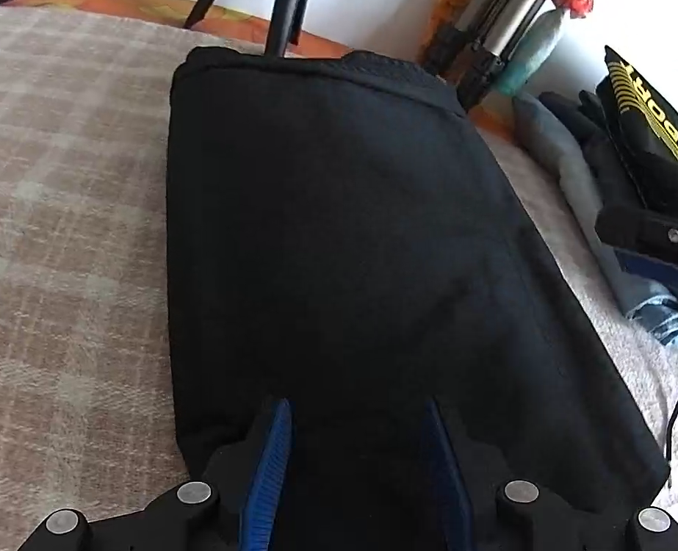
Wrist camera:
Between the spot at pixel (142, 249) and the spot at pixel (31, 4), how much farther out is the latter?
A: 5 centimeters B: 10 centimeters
B
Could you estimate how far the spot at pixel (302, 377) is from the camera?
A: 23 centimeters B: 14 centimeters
B
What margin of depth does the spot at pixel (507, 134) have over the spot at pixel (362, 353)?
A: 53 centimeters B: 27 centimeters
B
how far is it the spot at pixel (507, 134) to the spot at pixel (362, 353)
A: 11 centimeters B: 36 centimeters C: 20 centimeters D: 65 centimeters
B
